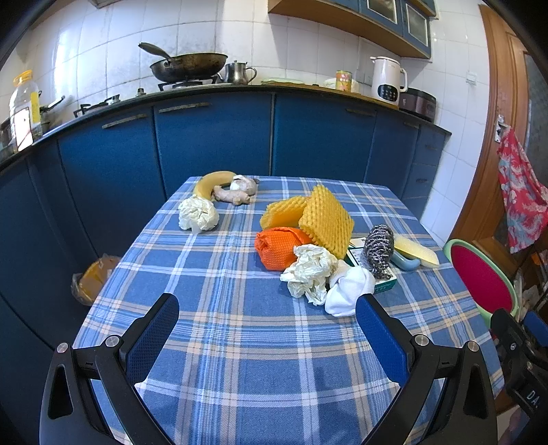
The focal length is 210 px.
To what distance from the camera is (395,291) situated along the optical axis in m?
0.237

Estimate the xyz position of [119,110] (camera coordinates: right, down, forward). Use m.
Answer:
(-0.450, -0.371, 0.435)

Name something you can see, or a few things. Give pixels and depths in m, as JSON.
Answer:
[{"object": "white wad", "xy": [348, 291], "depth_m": 0.188}, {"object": "banana", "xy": [212, 181], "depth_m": 0.434}, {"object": "blue plaid table", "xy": [219, 342], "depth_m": 0.183}]

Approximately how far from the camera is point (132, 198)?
0.608m

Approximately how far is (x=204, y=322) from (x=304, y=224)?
0.507ft

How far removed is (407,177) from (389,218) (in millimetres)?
897

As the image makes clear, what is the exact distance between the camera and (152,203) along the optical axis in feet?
2.127

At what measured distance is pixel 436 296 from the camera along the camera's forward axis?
8.76 inches

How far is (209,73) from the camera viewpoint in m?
0.644

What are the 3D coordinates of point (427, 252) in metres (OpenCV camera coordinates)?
(0.250, 0.029, 0.265)

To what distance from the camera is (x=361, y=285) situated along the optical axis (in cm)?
18.3

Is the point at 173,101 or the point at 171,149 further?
the point at 171,149

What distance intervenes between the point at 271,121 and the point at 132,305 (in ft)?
2.132

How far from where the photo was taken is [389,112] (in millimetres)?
726

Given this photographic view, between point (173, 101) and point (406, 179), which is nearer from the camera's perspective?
point (173, 101)

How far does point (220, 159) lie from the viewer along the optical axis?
0.651m

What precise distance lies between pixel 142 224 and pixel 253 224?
54.6 cm

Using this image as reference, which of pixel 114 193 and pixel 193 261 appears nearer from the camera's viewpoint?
pixel 193 261
